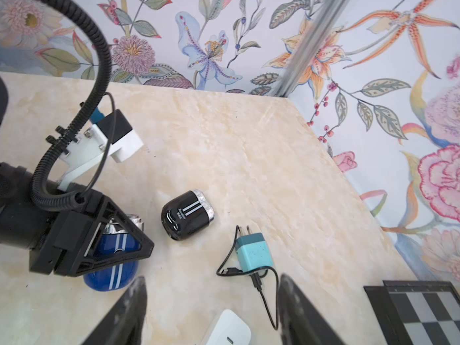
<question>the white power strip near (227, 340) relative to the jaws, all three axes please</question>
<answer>1.6 cm right, 18.1 cm down, 7.5 cm forward</answer>
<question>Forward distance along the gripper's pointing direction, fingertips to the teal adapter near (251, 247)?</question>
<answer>17.0 cm</answer>
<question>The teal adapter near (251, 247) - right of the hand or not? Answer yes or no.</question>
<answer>Yes</answer>
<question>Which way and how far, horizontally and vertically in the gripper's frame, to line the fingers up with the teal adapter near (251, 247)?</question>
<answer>5.4 cm right, 14.7 cm down</answer>
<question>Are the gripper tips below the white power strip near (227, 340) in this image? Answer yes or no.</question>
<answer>No</answer>
